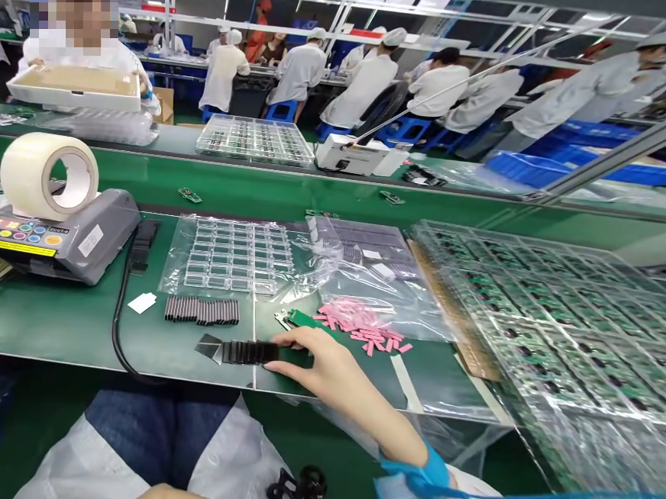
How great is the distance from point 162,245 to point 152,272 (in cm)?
7.3

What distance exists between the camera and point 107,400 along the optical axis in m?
0.302

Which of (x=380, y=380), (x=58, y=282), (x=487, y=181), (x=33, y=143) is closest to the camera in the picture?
(x=33, y=143)

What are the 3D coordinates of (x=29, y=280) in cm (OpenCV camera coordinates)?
(-39.9, 6.7, 19.5)

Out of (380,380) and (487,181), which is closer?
(380,380)

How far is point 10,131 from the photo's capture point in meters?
0.353

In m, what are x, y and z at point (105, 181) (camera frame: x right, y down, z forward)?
(-0.746, -0.329, 0.601)

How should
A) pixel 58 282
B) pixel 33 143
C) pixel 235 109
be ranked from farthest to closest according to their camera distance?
1. pixel 235 109
2. pixel 58 282
3. pixel 33 143

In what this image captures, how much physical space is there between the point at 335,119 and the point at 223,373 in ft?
12.222

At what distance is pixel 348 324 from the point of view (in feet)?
1.355

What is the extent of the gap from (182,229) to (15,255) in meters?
0.264

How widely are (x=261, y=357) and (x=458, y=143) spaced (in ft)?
17.027

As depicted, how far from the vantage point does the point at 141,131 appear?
0.562 m

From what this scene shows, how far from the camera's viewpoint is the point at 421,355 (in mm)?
440

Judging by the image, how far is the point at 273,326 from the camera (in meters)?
0.349

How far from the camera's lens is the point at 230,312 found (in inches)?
12.28

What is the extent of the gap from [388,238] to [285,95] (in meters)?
3.378

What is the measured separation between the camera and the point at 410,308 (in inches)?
18.82

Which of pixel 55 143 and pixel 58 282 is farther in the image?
pixel 58 282

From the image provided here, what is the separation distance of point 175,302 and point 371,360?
27.6 cm

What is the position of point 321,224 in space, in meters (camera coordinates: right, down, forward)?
(-0.021, -0.065, 0.529)

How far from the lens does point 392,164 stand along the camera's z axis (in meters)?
0.903

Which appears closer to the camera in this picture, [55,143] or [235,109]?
[55,143]
